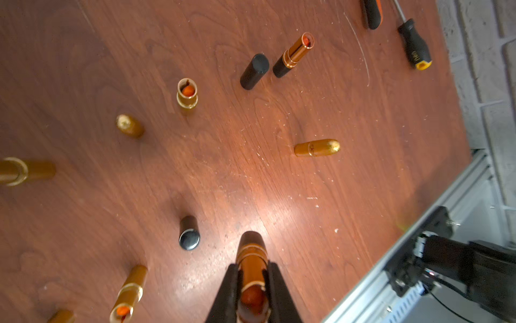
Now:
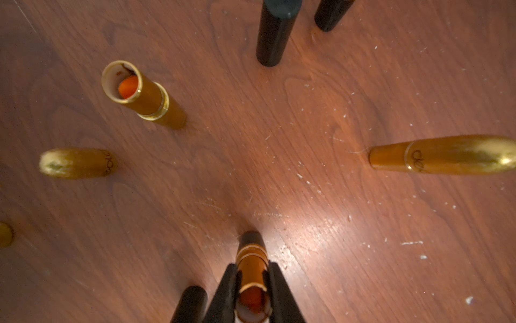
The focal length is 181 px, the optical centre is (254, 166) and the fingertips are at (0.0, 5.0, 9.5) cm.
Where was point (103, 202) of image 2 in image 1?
[132, 155]
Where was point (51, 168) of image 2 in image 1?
[123, 124]
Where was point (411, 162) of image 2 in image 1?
[310, 150]
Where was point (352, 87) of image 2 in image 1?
[289, 110]
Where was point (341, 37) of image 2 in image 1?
[285, 82]
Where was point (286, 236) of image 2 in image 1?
[248, 189]
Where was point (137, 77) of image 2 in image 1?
[194, 88]
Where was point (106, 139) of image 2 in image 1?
[139, 114]
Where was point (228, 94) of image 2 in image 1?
[222, 100]
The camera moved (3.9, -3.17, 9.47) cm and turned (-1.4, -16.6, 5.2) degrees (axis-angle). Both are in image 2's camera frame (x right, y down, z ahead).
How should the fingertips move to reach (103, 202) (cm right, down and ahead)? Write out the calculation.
Same point in image 1: (132, 155)
Lens distortion: small
Without the rotation = (132, 155) rotated by (1.4, 16.6, -5.2) degrees = (197, 160)
Parallax in x = 197 - 103 = 94 px
Pixels from centre = 197 - 254 = -57 px
Depth = (focal length * move right - pixels from centre * move ahead) / parallax = (181 * 3.9 - (-57) * 9.47) / 94 = (705.9 - (-539.79)) / 94 = 1245.69 / 94 = 13.3 cm
Right of the camera: about -11.0 cm
Down from the camera: about 2.5 cm
Offset = (right, down, depth) - fingertips = (-11.0, 2.5, 13.3) - (0.0, 5.0, 9.5) = (-11.0, -2.5, 3.8) cm
Is that point where the fingertips would close? no
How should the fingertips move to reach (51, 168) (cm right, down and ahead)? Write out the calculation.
Same point in image 1: (123, 124)
Lens distortion: small
Without the rotation = (123, 124) rotated by (1.4, 16.6, -5.2) degrees = (187, 134)
Parallax in x = 187 - 51 = 136 px
Pixels from centre = 187 - 254 = -67 px
Depth = (focal length * move right - pixels from centre * move ahead) / parallax = (181 * 3.9 - (-67) * 9.47) / 136 = (705.9 - (-634.49)) / 136 = 1340.39 / 136 = 9.9 cm
Right of the camera = (x - centre x) * depth / focal length = (51 - 254) * 9.9 / 181 = -11.1 cm
Down from the camera = (y - centre y) * depth / focal length = (168 - 166) * 9.9 / 181 = 0.1 cm
Offset = (right, down, depth) - fingertips = (-11.1, 0.1, 9.9) - (0.0, 5.0, 9.5) = (-11.1, -4.9, 0.4) cm
Is that point where the fingertips would close? no
